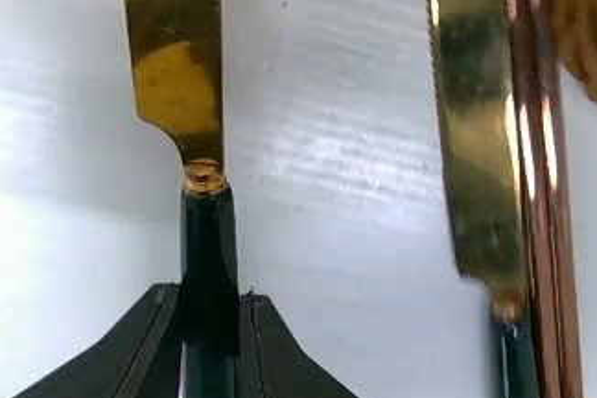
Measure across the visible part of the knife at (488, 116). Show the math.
Actual size ≈ 1.6 cm
Opposite edges: (440, 120), (515, 114)
Apparent size = √((515 − 440)² + (120 − 114)²) = 75 px
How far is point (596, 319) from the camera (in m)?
0.20
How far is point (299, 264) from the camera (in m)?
0.18
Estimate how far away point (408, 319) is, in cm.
19.0
